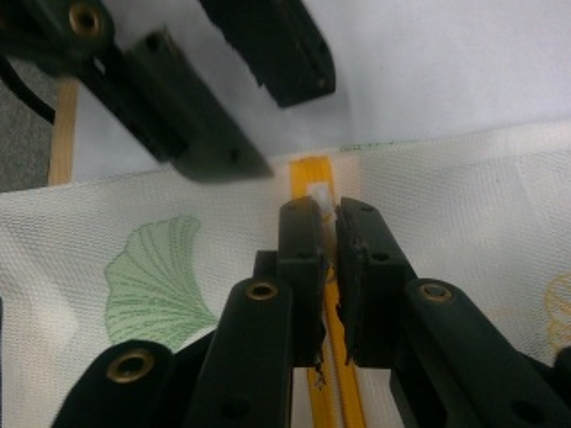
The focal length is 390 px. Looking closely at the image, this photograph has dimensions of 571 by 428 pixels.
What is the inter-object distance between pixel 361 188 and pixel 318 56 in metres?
0.042

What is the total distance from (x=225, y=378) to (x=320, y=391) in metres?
0.052

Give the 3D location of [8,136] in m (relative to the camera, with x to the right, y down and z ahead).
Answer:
(-0.654, -0.183, 0.909)

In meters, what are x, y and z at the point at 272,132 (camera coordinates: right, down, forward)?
(-0.005, -0.030, 0.144)

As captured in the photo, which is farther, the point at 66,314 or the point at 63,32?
the point at 66,314

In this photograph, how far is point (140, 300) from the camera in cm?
11.8

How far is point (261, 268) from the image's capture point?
0.082 metres

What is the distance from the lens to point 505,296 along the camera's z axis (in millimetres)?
123

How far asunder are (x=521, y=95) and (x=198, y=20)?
0.131 meters

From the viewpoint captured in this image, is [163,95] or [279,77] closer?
[163,95]

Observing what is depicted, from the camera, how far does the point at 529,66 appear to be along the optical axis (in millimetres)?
150

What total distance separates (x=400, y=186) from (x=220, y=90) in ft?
0.255

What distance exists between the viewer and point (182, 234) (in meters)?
0.130

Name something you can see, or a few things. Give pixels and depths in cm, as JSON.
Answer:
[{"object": "orange strip", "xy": [307, 175], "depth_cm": 10.9}]

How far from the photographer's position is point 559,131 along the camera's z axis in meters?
0.140

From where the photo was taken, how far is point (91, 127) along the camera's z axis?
14.4cm

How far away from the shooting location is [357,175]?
0.125 metres

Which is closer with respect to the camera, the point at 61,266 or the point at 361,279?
the point at 361,279
